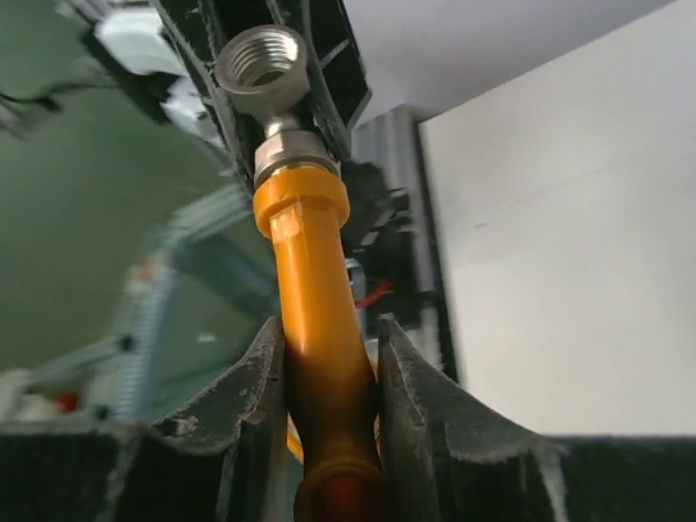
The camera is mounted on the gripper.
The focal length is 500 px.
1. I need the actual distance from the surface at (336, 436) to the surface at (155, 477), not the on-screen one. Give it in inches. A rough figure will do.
3
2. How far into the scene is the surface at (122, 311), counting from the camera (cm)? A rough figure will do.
88
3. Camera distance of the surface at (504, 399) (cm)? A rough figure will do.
43
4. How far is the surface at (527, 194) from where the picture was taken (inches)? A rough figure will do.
22
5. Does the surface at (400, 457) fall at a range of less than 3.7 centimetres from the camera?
No
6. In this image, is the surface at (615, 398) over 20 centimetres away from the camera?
Yes
